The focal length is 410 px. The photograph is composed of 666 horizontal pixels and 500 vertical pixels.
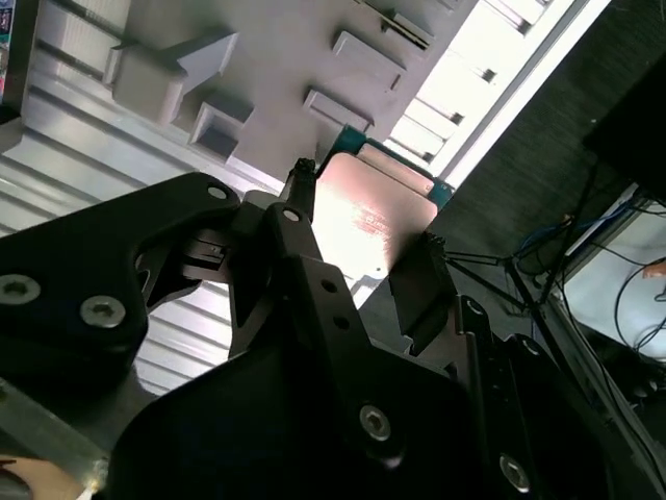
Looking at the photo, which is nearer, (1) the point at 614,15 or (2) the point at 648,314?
(1) the point at 614,15

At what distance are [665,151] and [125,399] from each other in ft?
4.134

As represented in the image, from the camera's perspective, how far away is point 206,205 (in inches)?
3.91

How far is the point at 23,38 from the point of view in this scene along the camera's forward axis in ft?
0.996

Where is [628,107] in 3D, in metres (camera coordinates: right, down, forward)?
(0.803, -0.379, 1.104)

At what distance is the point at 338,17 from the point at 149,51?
0.156 meters

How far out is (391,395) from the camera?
0.225 ft

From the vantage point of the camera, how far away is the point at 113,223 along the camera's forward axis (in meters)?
0.081

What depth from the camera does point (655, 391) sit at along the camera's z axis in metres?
1.633

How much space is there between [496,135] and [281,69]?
0.188m

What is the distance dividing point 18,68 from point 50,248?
34.3cm

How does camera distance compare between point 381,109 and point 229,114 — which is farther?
point 381,109

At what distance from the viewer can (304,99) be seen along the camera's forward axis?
13.12 inches

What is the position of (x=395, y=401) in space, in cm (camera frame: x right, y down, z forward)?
(1.1, 2.5, 6.8)

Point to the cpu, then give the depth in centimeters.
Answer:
(372, 214), 14.4 centimeters

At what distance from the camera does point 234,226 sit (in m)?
0.103

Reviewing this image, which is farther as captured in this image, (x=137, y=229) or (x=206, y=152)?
(x=206, y=152)

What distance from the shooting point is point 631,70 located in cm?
108.4
